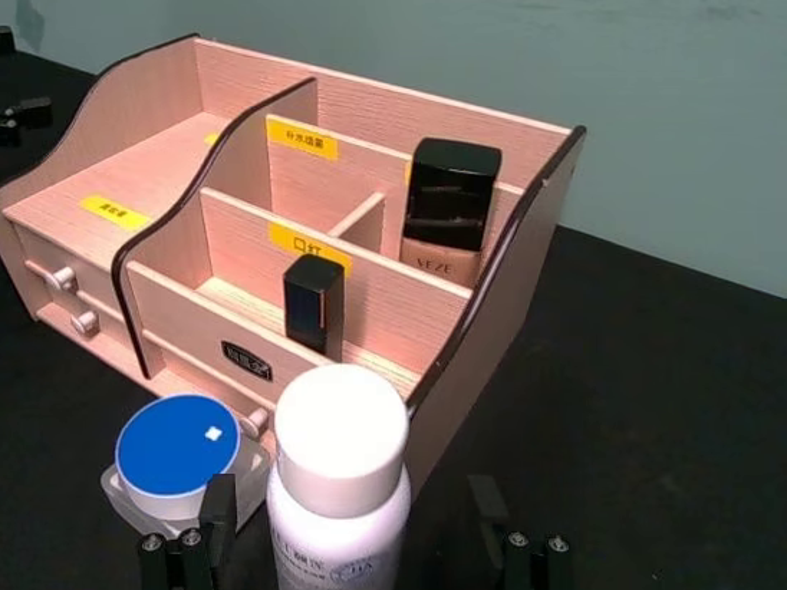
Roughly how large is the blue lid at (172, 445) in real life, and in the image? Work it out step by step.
True size ≈ 5.3 cm
Opposite edges: (117, 445), (237, 445)
Size in pixels = 237 - 117 = 120 px
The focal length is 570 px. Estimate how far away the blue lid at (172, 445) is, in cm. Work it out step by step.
Depth = focal length · true size / size in pixels = 570 · 5.3 / 120 = 25.2 cm
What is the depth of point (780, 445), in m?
0.303
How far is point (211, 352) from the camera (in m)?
0.280
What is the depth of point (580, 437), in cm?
30.9
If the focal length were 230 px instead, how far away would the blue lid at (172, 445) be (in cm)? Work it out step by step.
Depth = focal length · true size / size in pixels = 230 · 5.3 / 120 = 10.2 cm
